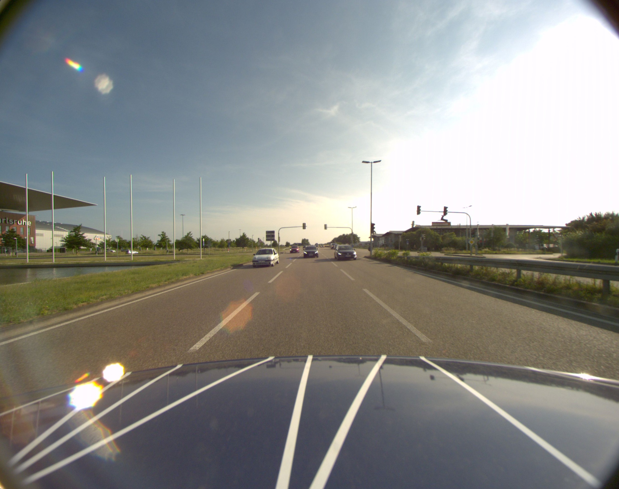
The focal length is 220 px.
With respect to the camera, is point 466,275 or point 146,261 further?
point 146,261

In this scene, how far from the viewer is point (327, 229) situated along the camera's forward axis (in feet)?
179

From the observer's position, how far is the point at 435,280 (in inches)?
358

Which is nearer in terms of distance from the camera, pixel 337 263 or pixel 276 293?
pixel 276 293

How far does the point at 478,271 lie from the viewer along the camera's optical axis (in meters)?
8.25

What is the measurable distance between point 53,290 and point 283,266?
1238cm

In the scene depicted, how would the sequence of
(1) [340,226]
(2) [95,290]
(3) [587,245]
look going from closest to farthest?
1. (2) [95,290]
2. (3) [587,245]
3. (1) [340,226]

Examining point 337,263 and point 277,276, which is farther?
point 337,263

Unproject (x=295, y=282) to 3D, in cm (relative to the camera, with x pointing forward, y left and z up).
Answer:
(995, 68, -160)

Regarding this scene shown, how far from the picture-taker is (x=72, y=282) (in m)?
12.6

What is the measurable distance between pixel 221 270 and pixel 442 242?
202 ft

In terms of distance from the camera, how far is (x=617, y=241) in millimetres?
21606

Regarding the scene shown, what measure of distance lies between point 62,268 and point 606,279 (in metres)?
43.4

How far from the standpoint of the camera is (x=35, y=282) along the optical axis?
12417 millimetres

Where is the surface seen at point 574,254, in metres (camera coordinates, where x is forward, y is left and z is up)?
(26.25, -31.87, -0.90)

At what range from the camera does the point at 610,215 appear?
91.1 feet

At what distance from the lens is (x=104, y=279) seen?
43.8ft

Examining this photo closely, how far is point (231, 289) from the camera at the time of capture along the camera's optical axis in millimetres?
8730

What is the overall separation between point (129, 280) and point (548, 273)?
720 inches

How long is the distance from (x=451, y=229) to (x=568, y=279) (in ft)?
241

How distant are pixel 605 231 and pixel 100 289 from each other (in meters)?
44.6

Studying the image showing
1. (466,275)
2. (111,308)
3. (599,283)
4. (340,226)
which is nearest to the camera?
(599,283)

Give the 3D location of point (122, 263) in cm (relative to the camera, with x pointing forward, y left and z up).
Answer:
(2808, 2430, -216)
